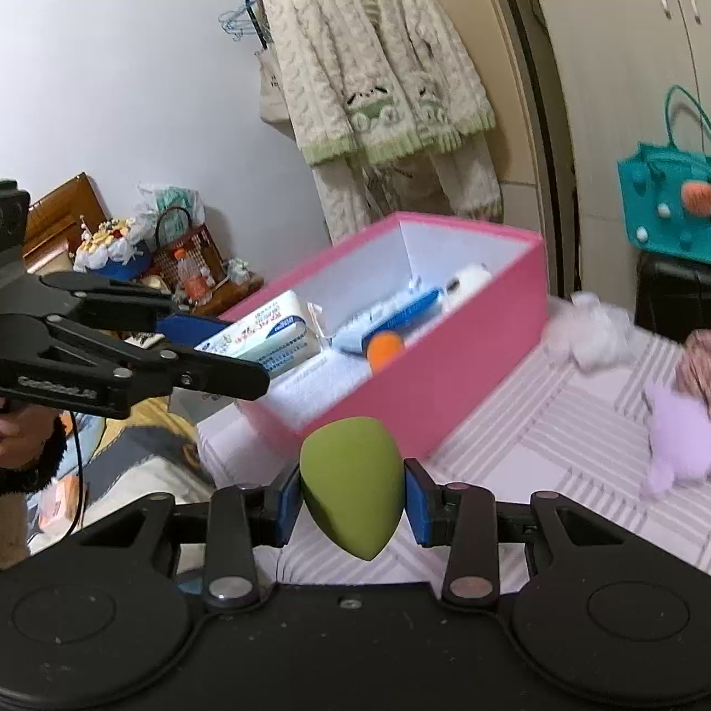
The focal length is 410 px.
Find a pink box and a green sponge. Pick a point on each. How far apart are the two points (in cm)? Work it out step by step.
Pink box: pixel (426, 391), depth ~ 28.7 cm
Green sponge: pixel (350, 460), depth ~ 13.7 cm
Difference across the image ~ 5.8 cm
Depth difference = 28.7 - 13.7 = 15.0 cm
Total distance = sqrt(difference across the image**2 + depth difference**2) = sqrt(5.8**2 + 15.0**2) = 16.1 cm
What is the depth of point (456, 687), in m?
0.039
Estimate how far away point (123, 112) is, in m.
0.974
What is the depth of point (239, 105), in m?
1.176
